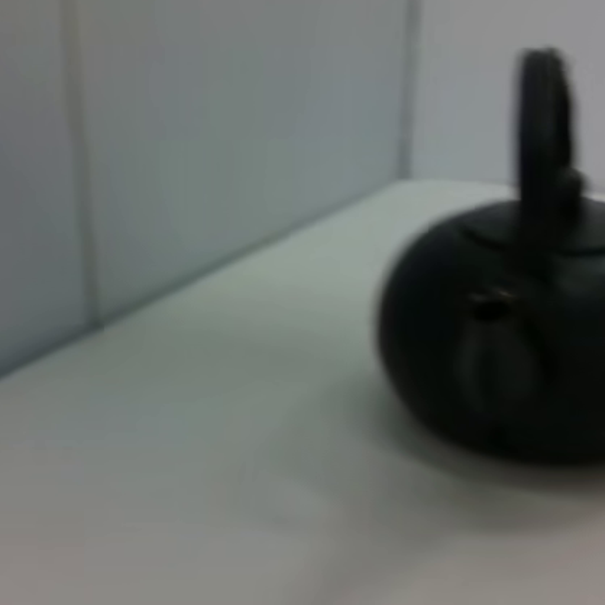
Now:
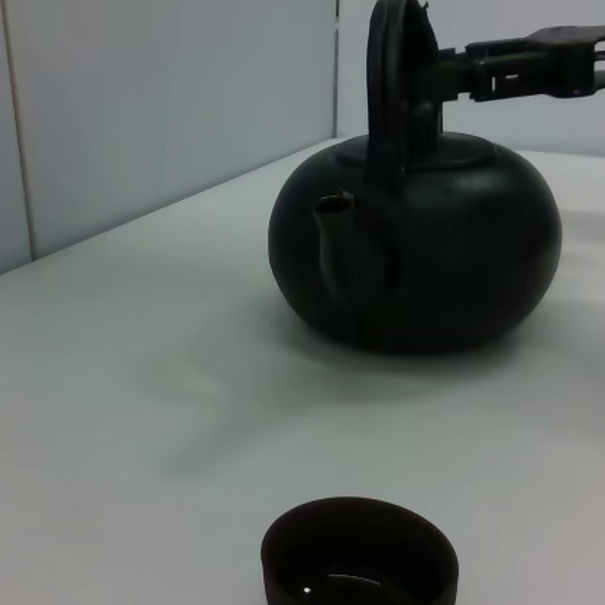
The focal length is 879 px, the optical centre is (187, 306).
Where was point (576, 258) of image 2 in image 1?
out of view
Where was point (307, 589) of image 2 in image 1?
out of view
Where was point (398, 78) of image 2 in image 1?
[550, 148]
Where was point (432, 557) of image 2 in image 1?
out of view
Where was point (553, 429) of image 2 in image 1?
out of view
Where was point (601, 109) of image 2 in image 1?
out of view
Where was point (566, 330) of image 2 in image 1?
out of view
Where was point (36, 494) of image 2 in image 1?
out of view
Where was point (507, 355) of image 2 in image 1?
out of view
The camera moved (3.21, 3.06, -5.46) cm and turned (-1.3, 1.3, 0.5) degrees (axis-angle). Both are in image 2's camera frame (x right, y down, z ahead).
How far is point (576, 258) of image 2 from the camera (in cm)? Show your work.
In image 1: out of view, so can't triangulate
Estimated depth ≈ 51.4 cm
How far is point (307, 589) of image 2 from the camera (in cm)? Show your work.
In image 1: out of view, so can't triangulate
Estimated depth ≈ 25.8 cm
